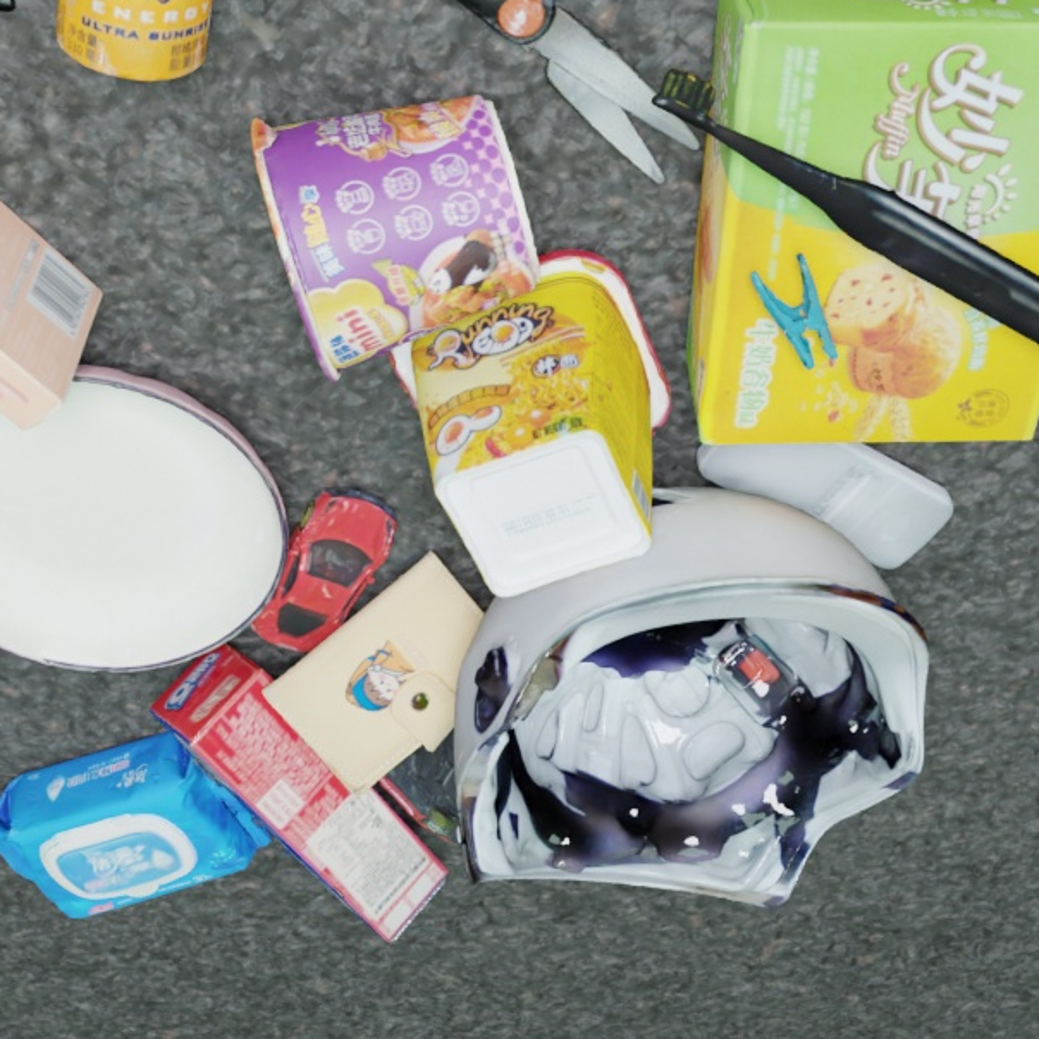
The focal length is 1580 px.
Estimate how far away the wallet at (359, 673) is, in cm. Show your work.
Opposite edges: (311, 748), (480, 608)
Real size ≈ 11.6 cm
Apparent size = sqrt((480 - 311)^2 + (748 - 608)^2) = 219 px
Distance from the camera = focal length * real size / apparent size = 1580 * 11.6 / 219 = 83.7 cm
